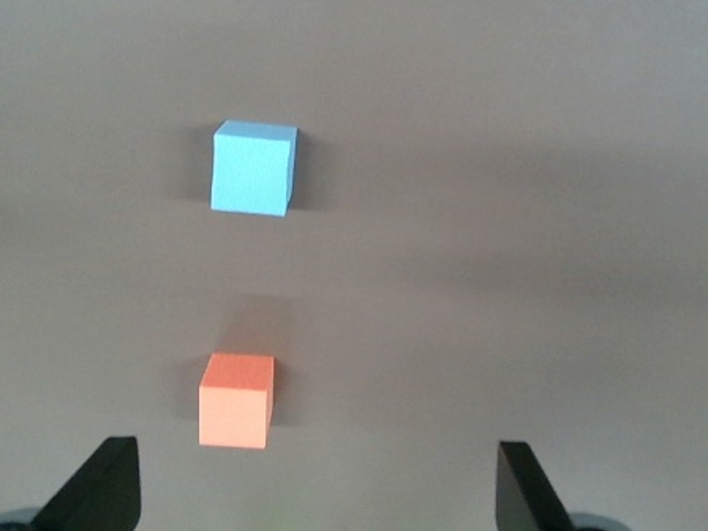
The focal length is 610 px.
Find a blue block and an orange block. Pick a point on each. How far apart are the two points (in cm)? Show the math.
Blue block: pixel (253, 154), depth ≈ 47.0 cm
Orange block: pixel (236, 387), depth ≈ 54.7 cm
Gap across the image ≈ 20.2 cm
Depth gap = 54.7 − 47.0 = 7.7 cm
Straight-line distance = √(gap across the image² + depth gap²) = √(20.2² + 7.7²) = 21.6 cm
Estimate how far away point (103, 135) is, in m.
0.52
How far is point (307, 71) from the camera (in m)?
0.51
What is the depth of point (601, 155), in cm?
54.2
